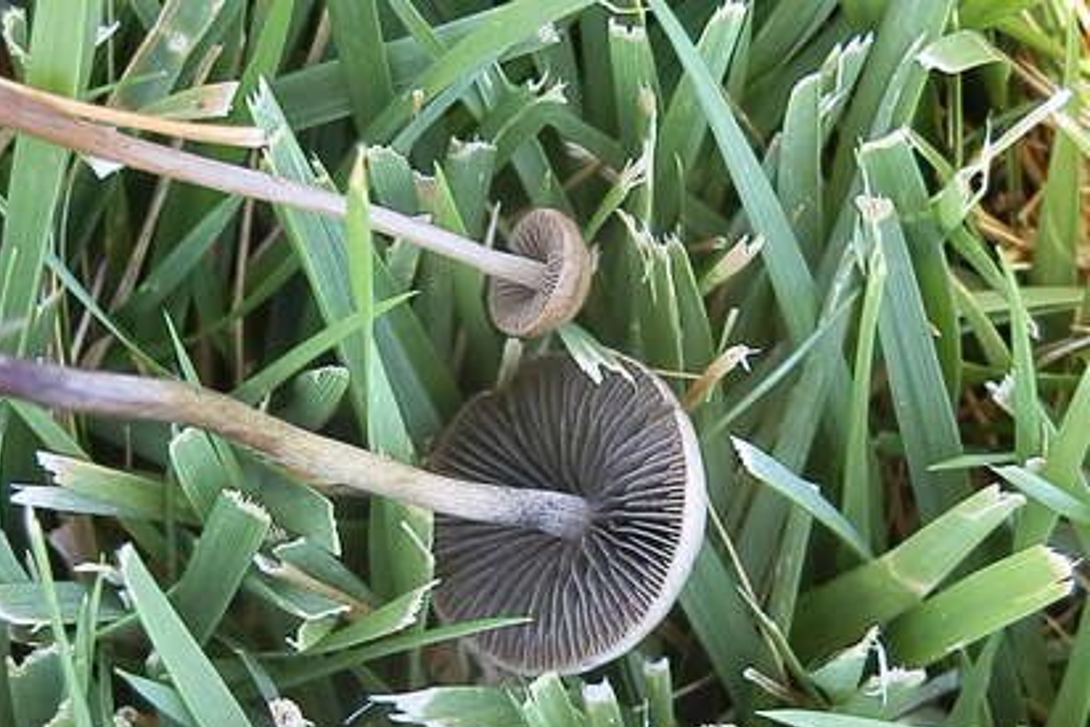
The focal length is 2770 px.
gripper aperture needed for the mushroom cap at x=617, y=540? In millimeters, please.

27 millimetres

